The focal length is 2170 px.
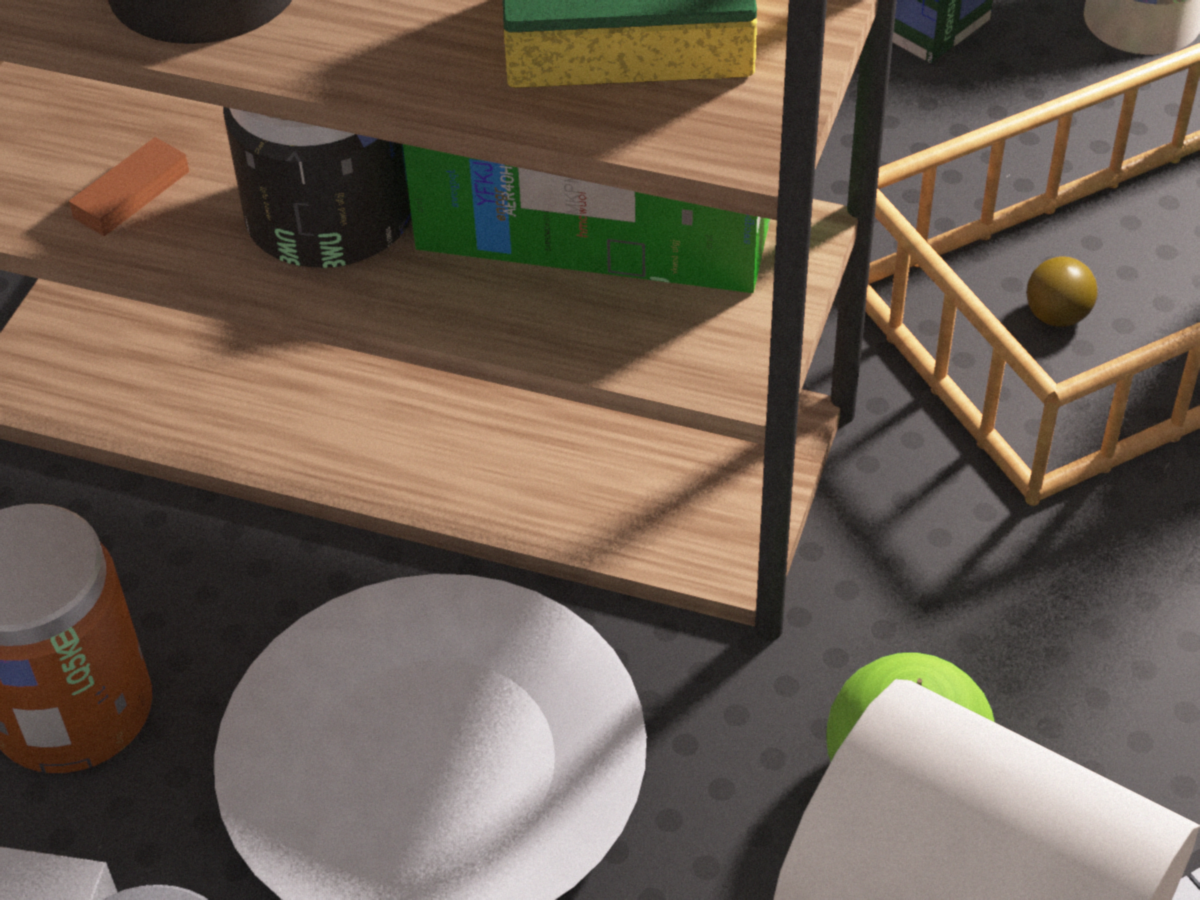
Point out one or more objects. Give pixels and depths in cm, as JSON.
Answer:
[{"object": "ball", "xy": [1061, 291], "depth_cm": 121.6}, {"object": "plate", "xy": [431, 747], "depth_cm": 106.3}]

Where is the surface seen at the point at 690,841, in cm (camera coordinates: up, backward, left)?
(-18.6, -103.0, -4.3)

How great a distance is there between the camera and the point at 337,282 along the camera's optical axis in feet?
3.48

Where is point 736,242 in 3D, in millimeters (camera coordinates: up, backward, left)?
(98, -1026, -65)

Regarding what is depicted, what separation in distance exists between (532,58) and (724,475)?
314mm

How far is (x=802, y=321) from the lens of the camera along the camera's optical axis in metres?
0.93

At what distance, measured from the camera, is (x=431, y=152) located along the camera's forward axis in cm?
102.2

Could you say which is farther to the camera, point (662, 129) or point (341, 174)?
point (341, 174)

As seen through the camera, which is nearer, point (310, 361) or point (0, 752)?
point (0, 752)

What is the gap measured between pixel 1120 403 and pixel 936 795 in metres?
0.69

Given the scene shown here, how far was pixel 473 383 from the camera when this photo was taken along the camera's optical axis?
47.57 inches

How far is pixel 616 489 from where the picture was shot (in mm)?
1156

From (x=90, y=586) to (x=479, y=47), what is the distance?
0.30 m

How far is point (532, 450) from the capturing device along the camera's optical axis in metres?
1.18

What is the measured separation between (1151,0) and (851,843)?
100.9cm

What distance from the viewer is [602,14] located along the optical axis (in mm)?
908

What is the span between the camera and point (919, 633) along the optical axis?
3.629 feet

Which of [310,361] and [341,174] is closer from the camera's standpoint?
[341,174]
